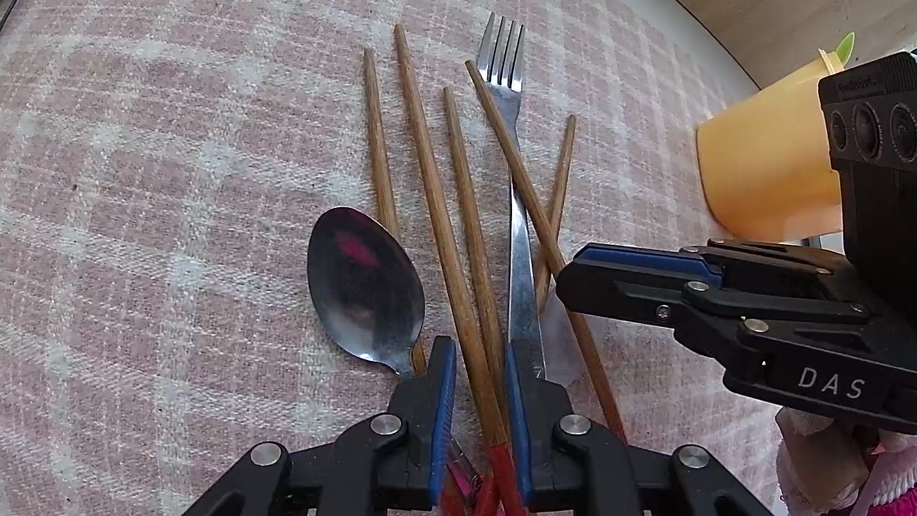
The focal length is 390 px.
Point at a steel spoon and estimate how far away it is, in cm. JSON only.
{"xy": [365, 285], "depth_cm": 11.5}
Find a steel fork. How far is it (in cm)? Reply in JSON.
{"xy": [516, 205], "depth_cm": 15.8}
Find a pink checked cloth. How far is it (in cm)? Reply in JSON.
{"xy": [158, 135], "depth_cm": 9.9}
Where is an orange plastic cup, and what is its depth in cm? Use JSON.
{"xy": [767, 161], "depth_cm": 20.8}
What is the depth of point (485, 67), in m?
0.17
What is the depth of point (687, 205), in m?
0.24
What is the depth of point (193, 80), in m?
0.11
